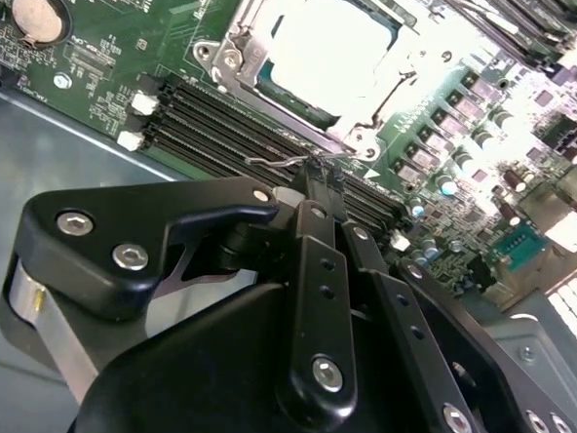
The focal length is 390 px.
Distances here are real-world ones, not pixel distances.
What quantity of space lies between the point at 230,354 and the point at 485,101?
17.4 cm

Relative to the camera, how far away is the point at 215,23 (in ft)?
0.54

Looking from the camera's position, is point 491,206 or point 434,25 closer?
point 434,25

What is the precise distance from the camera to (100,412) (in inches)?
2.00

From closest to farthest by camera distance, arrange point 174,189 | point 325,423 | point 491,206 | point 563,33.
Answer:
point 325,423 → point 174,189 → point 563,33 → point 491,206

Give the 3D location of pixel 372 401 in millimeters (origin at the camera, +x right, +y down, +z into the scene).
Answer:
(15, 34, 71)

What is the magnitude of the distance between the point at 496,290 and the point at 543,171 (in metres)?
0.07

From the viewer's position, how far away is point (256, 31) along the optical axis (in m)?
0.16

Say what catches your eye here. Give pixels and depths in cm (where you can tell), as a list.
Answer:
- cpu cover (354, 126): 18.6 cm
- thin wire locking lever (281, 163)

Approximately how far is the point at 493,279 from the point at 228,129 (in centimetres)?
16.8

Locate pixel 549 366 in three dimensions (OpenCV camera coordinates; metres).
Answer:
(0.120, 0.069, 0.178)

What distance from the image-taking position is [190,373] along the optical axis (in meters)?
0.06

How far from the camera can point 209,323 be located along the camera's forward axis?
2.79 inches

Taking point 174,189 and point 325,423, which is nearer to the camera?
point 325,423

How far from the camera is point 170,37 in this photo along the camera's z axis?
169mm

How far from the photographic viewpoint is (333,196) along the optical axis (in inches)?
5.57

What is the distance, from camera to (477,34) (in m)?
0.17

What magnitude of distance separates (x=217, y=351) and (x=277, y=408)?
1.3cm
